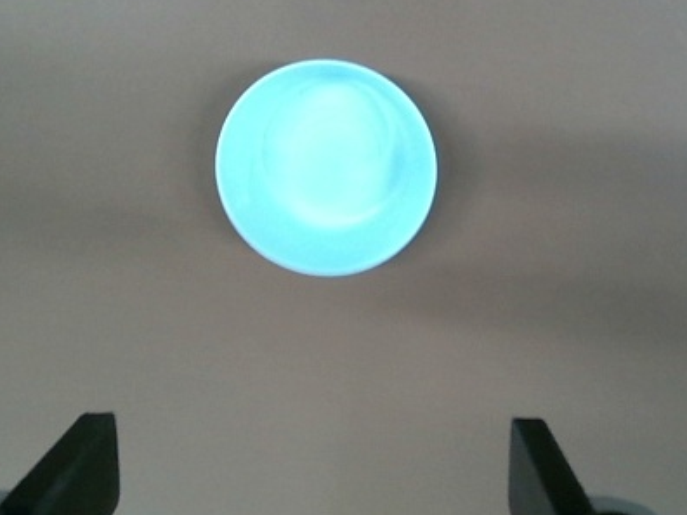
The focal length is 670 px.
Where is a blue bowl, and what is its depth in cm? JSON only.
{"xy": [323, 160], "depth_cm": 39.9}
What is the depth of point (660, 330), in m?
0.42
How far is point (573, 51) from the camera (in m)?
0.38
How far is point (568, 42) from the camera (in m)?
0.38
